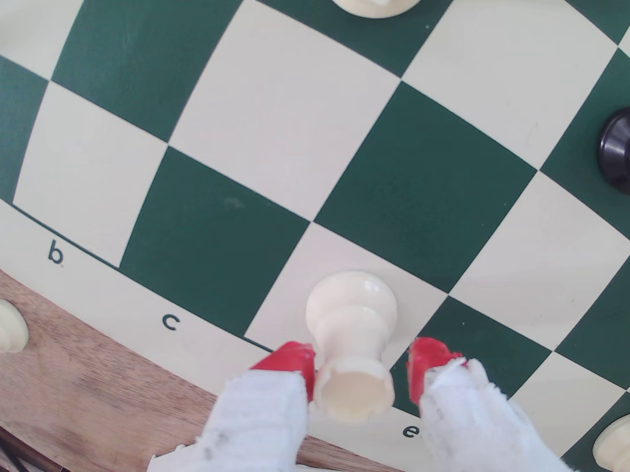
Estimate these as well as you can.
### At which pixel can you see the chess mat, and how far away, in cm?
x=210, y=336, 12.5 cm

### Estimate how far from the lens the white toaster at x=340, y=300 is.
I can't spot any white toaster.

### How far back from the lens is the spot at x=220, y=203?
11.1 cm

